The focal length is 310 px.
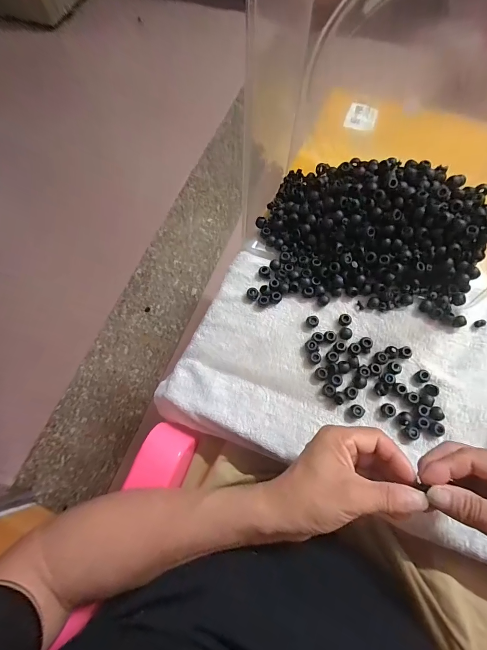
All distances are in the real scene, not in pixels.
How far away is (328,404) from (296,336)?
90 millimetres

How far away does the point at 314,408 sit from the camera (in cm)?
35.9

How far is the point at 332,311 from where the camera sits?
0.399 m

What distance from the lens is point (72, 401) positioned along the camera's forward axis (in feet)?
2.878

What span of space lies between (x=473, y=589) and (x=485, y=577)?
0.019m

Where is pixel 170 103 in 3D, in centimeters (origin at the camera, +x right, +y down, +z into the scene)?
(-27.4, -83.5, 115.7)

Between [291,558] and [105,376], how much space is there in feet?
2.364

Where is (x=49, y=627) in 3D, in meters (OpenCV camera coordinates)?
(-0.160, 0.249, 0.252)

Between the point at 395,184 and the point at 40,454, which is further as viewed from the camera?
the point at 40,454

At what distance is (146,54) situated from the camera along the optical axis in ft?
3.433

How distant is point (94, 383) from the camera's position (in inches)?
35.36

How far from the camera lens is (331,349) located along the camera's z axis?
14.75 inches

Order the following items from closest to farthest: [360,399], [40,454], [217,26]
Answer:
1. [360,399]
2. [40,454]
3. [217,26]

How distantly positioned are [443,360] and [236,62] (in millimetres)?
1546

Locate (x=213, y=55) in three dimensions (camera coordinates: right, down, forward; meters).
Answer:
(-0.127, -1.141, 1.302)

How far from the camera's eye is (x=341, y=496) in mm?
242

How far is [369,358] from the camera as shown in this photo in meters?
0.371

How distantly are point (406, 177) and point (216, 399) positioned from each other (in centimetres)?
35.6

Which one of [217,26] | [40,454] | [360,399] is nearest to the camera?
[360,399]

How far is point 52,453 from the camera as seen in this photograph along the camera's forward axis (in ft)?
2.715

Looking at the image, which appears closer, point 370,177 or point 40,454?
point 370,177

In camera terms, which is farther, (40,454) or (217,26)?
(217,26)

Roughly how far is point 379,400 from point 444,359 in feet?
0.320
